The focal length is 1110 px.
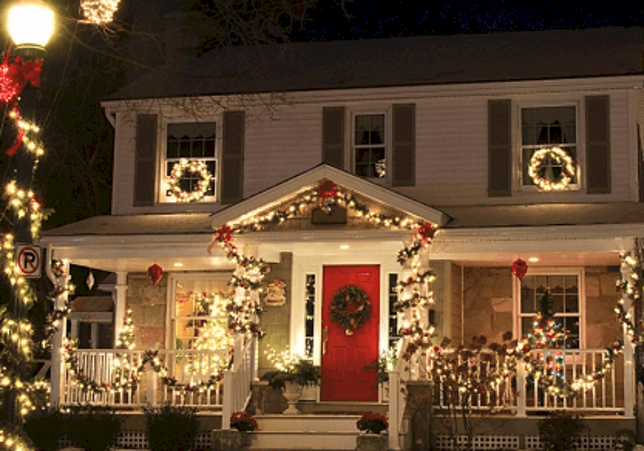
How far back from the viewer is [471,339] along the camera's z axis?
1819 centimetres

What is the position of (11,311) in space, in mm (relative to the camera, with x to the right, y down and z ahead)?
(-3039, 837, 11096)

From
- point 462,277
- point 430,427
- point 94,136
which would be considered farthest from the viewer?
point 94,136

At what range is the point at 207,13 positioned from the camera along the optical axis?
18.4 meters

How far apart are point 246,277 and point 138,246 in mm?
2089

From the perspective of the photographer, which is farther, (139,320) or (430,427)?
(139,320)

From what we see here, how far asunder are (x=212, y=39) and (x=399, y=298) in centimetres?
741

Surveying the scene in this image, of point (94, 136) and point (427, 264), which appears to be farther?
point (94, 136)

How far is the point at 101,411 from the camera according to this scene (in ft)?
55.7

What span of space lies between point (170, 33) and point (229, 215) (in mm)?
6189

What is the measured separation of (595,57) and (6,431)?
1204 centimetres

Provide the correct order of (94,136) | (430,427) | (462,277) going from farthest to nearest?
1. (94,136)
2. (462,277)
3. (430,427)

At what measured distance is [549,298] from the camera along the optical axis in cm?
1803

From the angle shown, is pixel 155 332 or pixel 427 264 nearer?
pixel 427 264

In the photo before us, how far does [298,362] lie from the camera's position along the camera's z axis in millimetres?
17604

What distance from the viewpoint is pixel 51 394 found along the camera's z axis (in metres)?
17.5

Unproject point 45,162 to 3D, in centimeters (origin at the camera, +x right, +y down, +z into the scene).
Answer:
(-706, -161, 2875)

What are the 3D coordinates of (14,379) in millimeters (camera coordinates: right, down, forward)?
(-2924, 1462, 10805)

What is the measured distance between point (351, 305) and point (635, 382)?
4654 millimetres

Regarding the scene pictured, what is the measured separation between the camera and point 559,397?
646 inches

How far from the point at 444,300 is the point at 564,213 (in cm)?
235

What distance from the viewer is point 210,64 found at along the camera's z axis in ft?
69.1

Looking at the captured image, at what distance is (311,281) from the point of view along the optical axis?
724 inches
